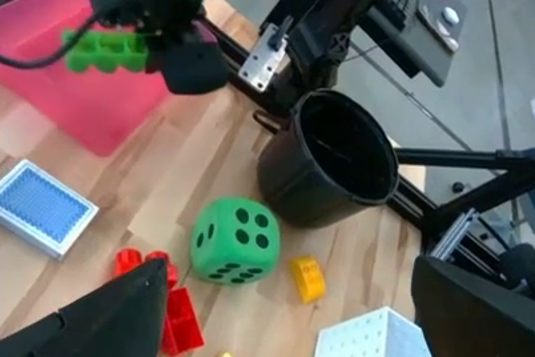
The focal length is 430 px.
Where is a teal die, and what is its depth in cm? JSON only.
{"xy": [234, 249], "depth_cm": 45.9}
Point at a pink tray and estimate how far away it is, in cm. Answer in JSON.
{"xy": [21, 33], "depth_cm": 51.4}
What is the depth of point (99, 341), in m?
0.068
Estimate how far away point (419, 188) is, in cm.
84.3
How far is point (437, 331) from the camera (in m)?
0.095
